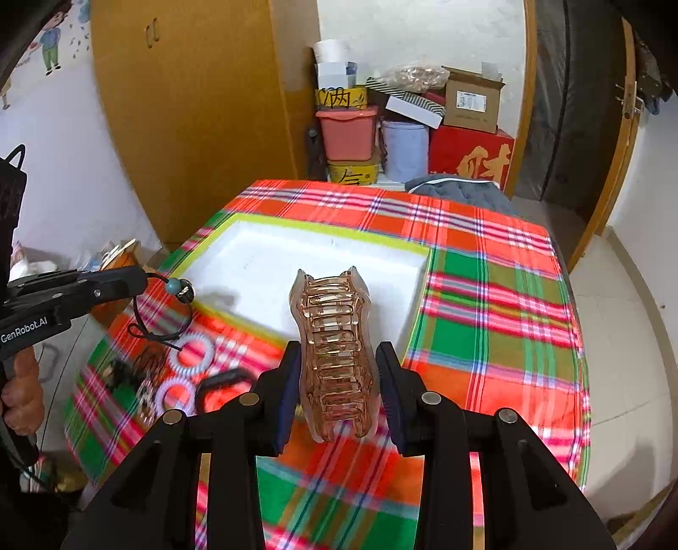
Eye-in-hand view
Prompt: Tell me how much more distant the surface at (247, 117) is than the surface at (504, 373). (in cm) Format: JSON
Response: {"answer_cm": 42.7}

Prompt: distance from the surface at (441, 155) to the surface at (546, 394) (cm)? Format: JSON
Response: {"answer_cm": 103.0}

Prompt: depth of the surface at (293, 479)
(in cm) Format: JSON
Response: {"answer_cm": 15.7}

